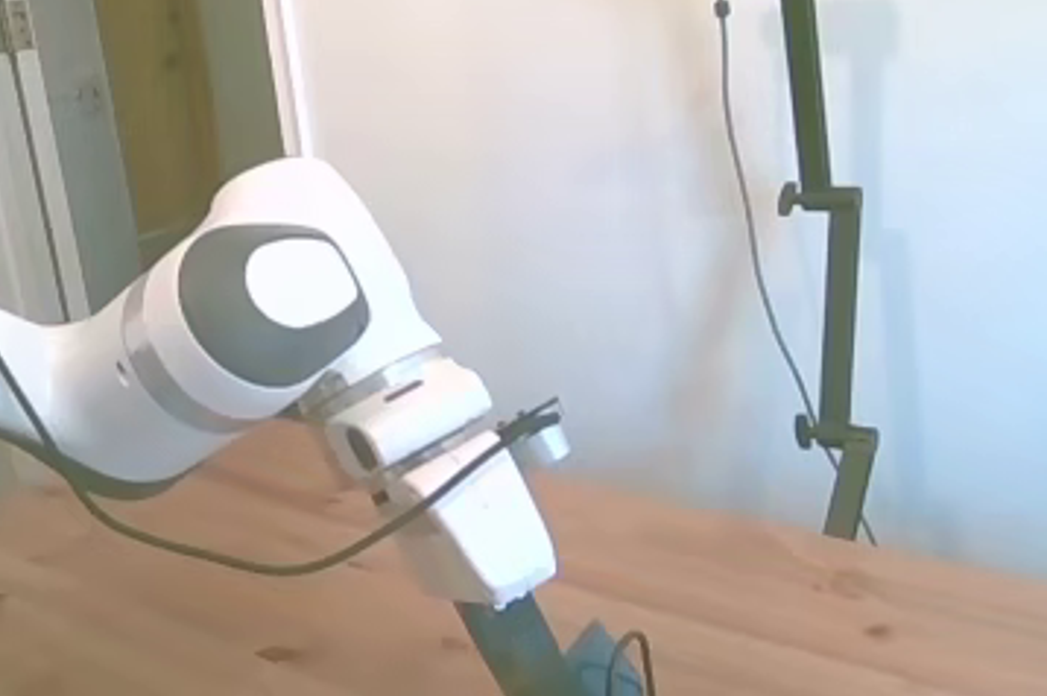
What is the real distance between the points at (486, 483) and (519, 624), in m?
0.08
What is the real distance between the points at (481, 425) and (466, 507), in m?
0.04
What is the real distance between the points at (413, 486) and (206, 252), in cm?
14.5
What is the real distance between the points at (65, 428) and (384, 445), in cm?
16.4
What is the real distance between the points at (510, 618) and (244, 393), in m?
0.17
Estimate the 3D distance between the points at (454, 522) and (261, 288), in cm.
13.9
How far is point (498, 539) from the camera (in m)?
0.52
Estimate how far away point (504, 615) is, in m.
0.56
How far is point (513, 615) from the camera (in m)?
0.56
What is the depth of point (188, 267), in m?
0.53
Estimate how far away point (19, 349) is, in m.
0.58
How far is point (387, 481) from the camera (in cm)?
57.2
